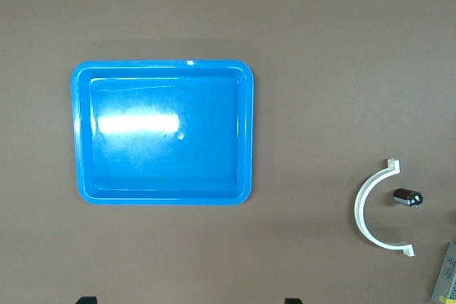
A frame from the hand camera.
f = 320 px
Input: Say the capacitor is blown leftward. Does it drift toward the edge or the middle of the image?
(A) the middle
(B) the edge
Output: A
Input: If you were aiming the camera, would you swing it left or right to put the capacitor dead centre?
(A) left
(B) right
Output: B
